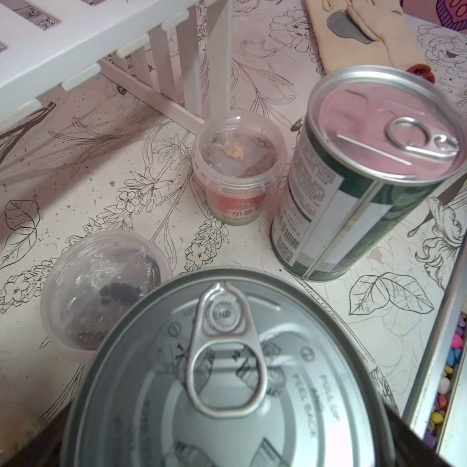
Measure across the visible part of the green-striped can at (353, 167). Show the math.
Real size ≈ 6.9 cm
Edge pixels: (306, 115), (400, 220)
Size in pixels = sqrt((400 - 306)^2 + (220 - 115)^2) = 141 px
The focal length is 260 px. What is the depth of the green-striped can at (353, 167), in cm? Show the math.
Distance from the camera = focal length * real size / size in pixels = 260 * 6.9 / 141 = 12.7 cm
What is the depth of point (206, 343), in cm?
7.1
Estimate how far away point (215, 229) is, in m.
0.23
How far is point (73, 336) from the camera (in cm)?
13.2
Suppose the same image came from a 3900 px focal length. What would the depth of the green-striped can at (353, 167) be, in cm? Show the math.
Distance from the camera = focal length * real size / size in pixels = 3900 * 6.9 / 141 = 190.9 cm
